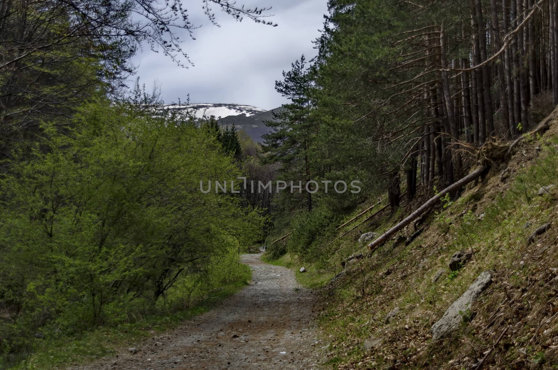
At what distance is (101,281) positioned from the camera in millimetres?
8961

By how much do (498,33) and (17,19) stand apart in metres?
12.1

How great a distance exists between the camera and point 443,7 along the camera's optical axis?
10.9m

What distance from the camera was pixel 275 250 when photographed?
34.7 m

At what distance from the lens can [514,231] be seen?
5.73 metres

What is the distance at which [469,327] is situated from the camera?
14.3ft

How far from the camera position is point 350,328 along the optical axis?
7648mm

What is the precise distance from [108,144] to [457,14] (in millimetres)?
10155

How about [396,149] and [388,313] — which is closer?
[388,313]

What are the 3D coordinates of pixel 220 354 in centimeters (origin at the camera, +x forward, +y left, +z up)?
(766, 111, -321)

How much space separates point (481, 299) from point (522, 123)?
8057mm

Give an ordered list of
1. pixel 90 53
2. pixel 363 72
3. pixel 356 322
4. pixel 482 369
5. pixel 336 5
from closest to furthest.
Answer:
pixel 482 369
pixel 90 53
pixel 356 322
pixel 363 72
pixel 336 5

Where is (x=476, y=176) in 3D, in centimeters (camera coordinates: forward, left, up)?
(1062, -516, 21)

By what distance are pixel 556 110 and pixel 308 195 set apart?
1030 inches

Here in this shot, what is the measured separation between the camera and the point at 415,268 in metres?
9.02

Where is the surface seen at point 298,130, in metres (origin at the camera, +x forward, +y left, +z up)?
(33.50, -1.63, 4.54)

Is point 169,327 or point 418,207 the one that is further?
point 418,207

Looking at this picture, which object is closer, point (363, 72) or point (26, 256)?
point (26, 256)

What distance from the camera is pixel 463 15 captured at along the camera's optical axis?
11086 millimetres

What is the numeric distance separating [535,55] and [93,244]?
14190mm

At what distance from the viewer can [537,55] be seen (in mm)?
14008

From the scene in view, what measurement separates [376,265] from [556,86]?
6.72m

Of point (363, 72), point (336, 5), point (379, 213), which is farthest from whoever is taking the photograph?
point (336, 5)
